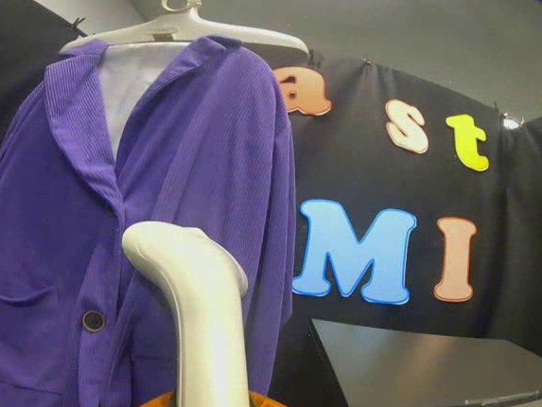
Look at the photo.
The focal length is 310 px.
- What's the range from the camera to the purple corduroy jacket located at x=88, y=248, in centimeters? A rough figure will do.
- 25 cm
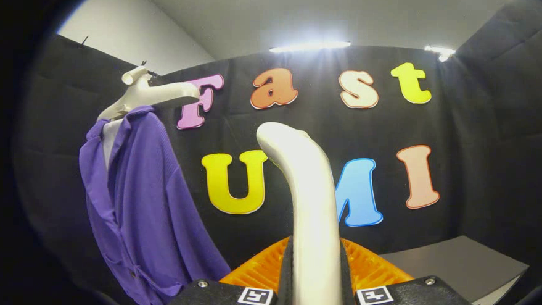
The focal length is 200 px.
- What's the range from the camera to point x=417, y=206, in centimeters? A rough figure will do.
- 61 cm
